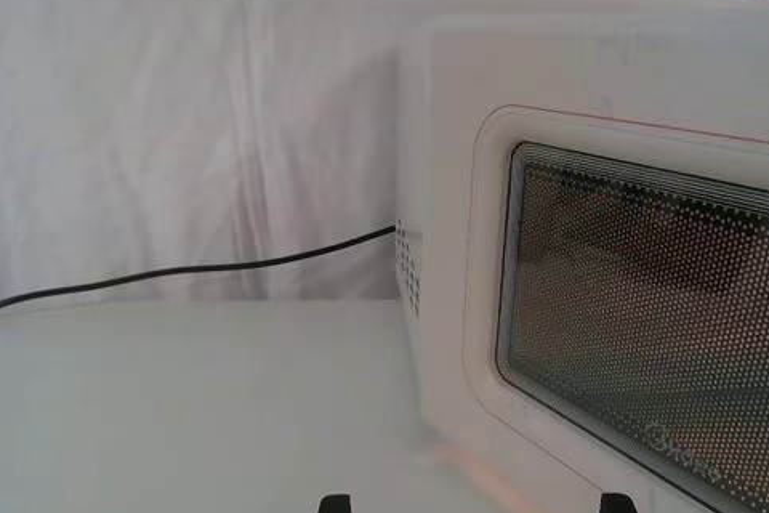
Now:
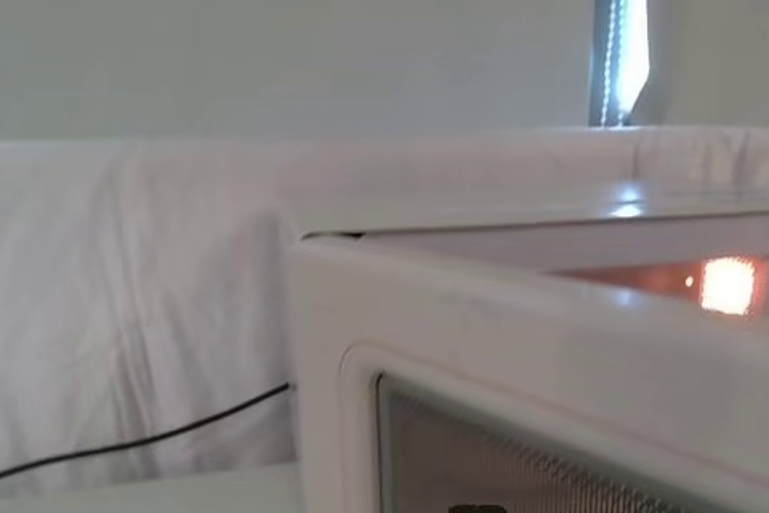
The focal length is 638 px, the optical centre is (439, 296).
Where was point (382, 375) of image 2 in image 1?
[520, 143]
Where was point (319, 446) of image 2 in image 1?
[444, 228]
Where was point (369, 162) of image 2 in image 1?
[491, 5]
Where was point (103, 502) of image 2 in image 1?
[221, 312]
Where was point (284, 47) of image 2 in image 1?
out of view
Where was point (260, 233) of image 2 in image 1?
[378, 72]
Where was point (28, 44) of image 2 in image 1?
out of view
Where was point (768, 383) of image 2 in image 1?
out of view
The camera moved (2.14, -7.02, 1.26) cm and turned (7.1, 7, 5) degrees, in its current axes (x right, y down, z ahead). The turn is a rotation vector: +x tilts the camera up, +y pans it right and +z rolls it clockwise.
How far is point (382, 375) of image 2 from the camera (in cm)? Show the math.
Match in image 1: (520, 143)
Lens distortion: small
Without the rotation = (520, 143) rotated by (-7.1, -7, -5) degrees = (431, 222)
Shift in y = 222 - 375 = -153 px
Pixels from centre = 222 - 296 = -74 px
Depth = (focal length × move down - pixels from centre × move ahead) / shift = (638 × (-7.02) - (-74) × 1.26) / (-153) = (-4478.76 - (-93.24)) / (-153) = -4385.52 / (-153) = 28.7 cm
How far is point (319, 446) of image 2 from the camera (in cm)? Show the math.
Match in image 1: (444, 228)
Lens distortion: small
Without the rotation = (444, 228) rotated by (-7.1, -7, -5) degrees = (363, 310)
Shift in y = 310 - 446 = -136 px
Pixels from centre = 310 - 296 = 14 px
Depth = (focal length × move down - pixels from centre × move ahead) / shift = (638 × (-7.02) - 14 × 1.26) / (-136) = (-4478.76 - 17.64) / (-136) = -4496.4 / (-136) = 33.1 cm
